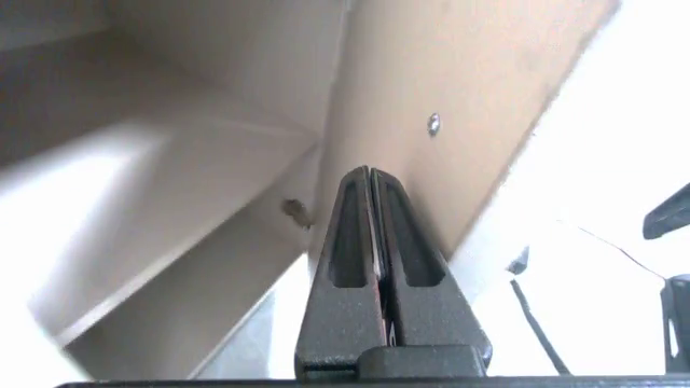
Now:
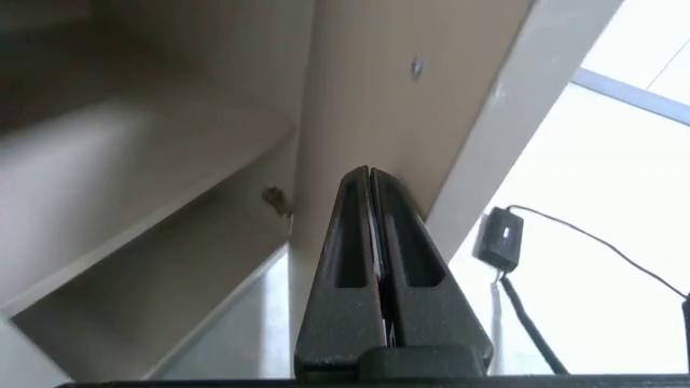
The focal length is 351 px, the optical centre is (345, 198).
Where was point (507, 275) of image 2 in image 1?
[515, 277]
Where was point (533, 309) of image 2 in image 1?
[540, 311]
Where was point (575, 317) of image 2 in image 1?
[580, 318]
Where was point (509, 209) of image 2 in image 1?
hidden
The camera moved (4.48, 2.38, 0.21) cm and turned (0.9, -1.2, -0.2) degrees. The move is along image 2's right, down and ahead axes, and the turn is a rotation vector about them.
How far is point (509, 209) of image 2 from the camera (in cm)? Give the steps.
Same point in image 1: hidden, so can't triangulate
Depth ≈ 107.9 cm
